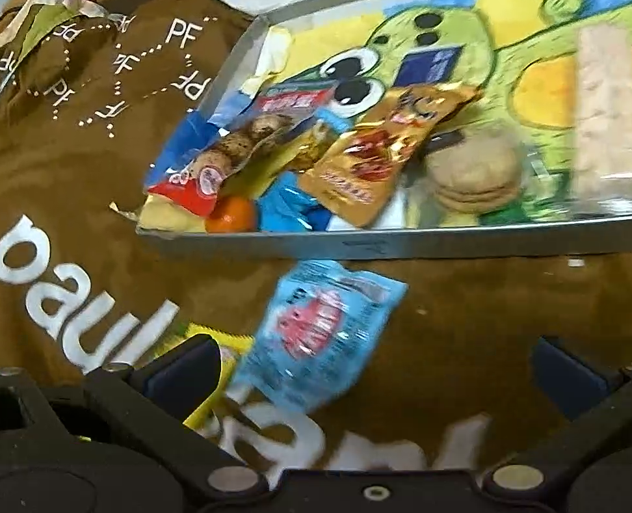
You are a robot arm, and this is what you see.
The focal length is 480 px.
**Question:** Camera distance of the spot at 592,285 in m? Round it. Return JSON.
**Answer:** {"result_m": 0.19}

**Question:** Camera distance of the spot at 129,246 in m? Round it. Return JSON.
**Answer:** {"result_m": 0.33}

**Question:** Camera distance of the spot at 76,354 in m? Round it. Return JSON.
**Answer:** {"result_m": 0.28}

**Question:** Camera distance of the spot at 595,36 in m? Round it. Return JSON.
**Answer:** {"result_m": 0.22}

